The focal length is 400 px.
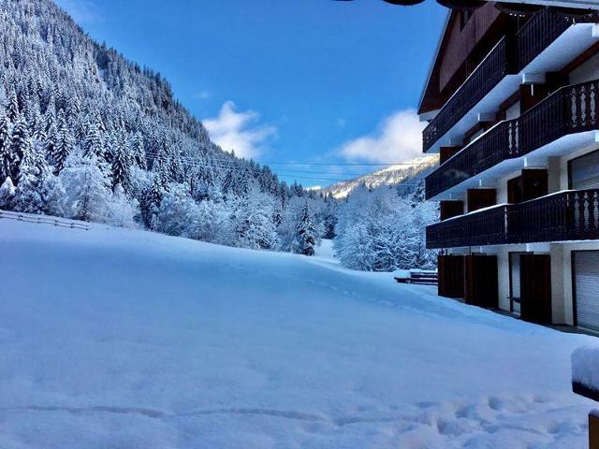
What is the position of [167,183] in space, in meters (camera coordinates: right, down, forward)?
(-21.70, -6.67, 66.06)

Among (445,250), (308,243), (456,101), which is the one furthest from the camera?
(308,243)

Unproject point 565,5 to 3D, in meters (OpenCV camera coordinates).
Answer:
(1.51, -1.24, 2.29)

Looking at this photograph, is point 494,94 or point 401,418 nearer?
point 401,418

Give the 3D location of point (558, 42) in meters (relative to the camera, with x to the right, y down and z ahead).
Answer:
(7.71, -5.42, 12.02)

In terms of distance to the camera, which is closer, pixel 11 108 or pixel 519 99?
pixel 519 99

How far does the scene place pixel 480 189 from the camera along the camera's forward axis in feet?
64.4

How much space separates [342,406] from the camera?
455cm

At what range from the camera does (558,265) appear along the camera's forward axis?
1359 cm

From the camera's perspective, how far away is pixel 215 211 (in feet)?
187

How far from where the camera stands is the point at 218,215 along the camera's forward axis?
57.4m

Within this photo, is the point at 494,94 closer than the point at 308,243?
Yes

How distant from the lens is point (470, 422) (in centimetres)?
430

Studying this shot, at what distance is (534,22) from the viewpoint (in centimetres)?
1297

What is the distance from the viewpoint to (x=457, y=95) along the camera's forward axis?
19.8 metres

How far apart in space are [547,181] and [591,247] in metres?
2.95

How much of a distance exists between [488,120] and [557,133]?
7547mm

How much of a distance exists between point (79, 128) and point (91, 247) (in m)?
65.4

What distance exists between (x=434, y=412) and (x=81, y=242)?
24137 mm

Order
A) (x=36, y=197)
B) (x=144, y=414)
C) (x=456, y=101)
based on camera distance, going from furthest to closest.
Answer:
1. (x=36, y=197)
2. (x=456, y=101)
3. (x=144, y=414)

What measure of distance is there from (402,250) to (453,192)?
29403 mm

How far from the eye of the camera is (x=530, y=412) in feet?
15.1

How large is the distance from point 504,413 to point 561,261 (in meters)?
11.1
